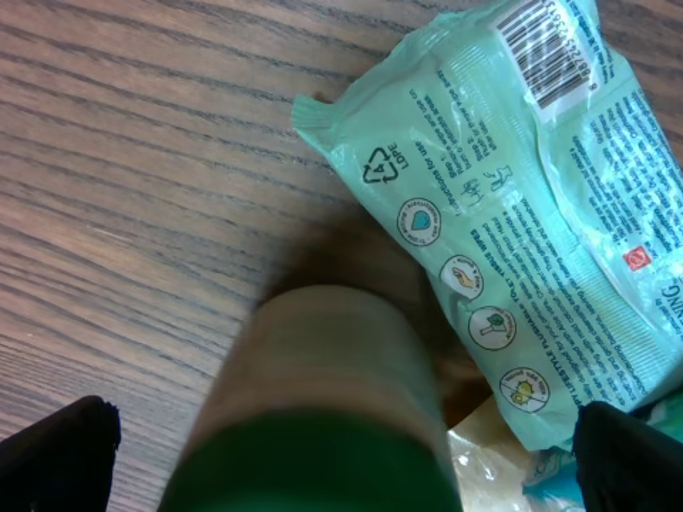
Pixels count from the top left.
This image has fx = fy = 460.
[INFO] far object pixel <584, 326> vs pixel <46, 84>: Pixel <46, 84>.
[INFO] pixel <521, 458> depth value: 0.146 meters.
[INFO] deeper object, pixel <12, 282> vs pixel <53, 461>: Pixel <12, 282>.
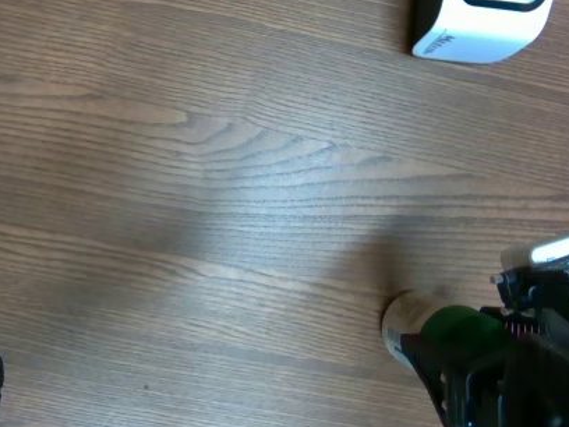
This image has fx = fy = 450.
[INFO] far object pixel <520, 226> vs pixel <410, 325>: Pixel <520, 226>.
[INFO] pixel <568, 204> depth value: 0.465 meters.
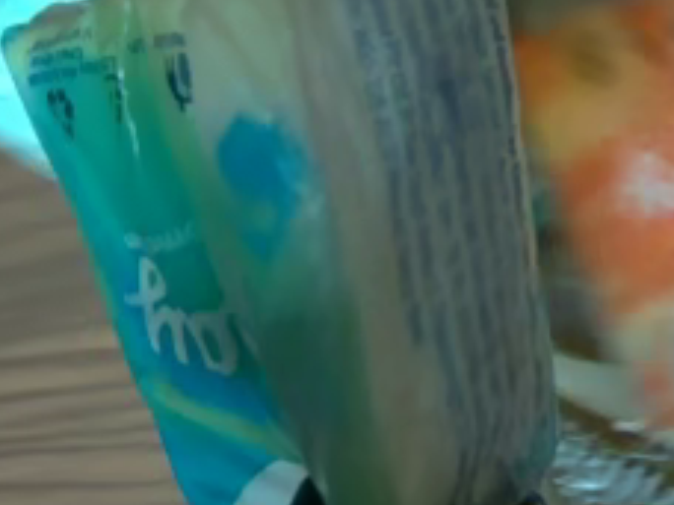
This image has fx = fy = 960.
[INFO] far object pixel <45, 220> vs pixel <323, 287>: Pixel <45, 220>.
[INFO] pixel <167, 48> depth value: 0.070 meters.
